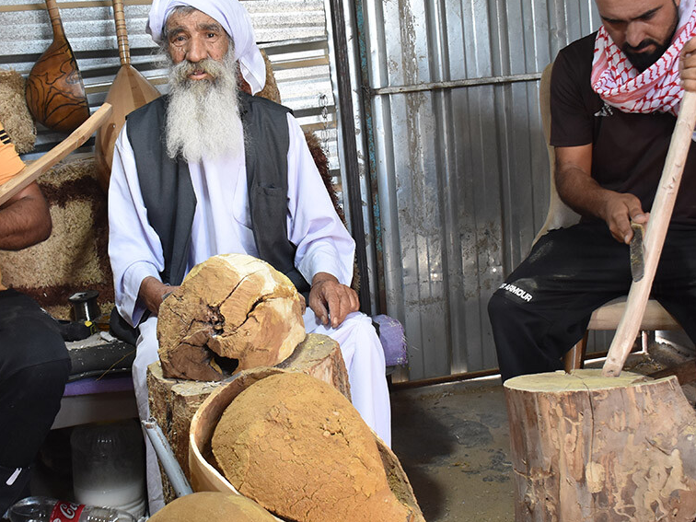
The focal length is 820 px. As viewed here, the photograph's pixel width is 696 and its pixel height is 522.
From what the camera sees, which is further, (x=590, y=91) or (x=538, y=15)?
(x=538, y=15)

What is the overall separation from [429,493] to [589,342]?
1.85 metres

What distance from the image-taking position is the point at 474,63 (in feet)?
14.4

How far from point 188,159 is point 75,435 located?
119 cm

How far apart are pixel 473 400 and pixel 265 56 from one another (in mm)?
2085

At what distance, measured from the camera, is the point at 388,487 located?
1.48m

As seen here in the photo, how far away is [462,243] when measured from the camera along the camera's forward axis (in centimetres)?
455

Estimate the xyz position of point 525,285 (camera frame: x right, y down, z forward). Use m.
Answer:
(0.63, 0.09, 2.97)

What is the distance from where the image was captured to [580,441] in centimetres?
213

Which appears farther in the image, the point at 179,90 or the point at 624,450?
the point at 179,90

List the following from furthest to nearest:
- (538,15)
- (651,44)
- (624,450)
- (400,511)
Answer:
(538,15)
(651,44)
(624,450)
(400,511)

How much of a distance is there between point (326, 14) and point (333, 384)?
2714 millimetres

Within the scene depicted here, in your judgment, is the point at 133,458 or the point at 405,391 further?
the point at 405,391

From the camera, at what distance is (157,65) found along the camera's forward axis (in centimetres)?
408

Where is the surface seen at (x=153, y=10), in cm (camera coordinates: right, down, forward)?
(-77, -99, 318)

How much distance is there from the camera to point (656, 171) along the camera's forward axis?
304 centimetres

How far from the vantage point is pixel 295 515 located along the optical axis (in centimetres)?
142

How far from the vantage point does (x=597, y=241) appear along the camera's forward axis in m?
3.05

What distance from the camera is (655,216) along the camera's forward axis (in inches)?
94.6

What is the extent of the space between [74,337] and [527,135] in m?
2.64

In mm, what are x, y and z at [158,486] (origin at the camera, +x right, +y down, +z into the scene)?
(-601, 716, 2572)

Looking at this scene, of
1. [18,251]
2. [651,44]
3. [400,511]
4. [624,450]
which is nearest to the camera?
[400,511]

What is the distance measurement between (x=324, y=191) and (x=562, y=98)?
3.23 ft
